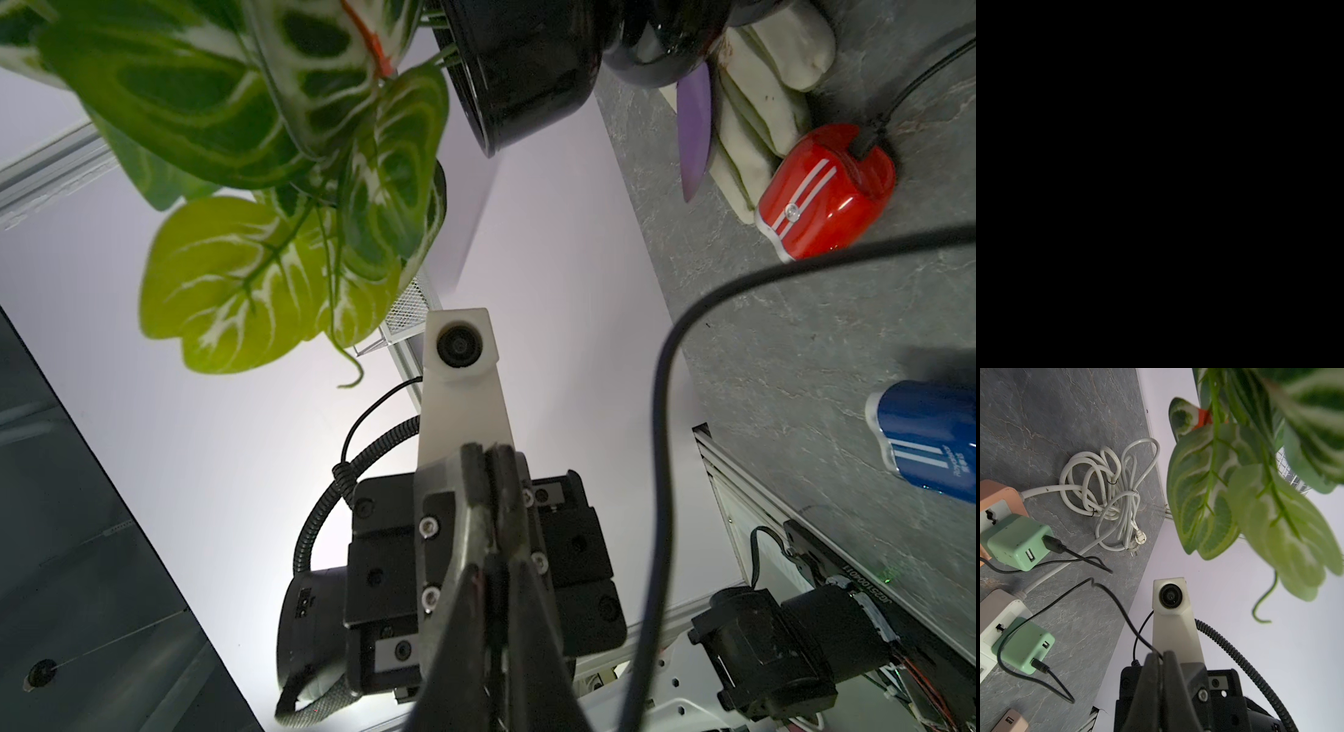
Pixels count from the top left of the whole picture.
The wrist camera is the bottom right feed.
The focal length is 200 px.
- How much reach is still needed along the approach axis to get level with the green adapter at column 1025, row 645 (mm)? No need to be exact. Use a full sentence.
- To be level with the green adapter at column 1025, row 645, the gripper must still advance 87mm.
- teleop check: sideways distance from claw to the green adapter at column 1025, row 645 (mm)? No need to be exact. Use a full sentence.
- The TCP must translate sideways to align with the green adapter at column 1025, row 645, by 138mm to the left.
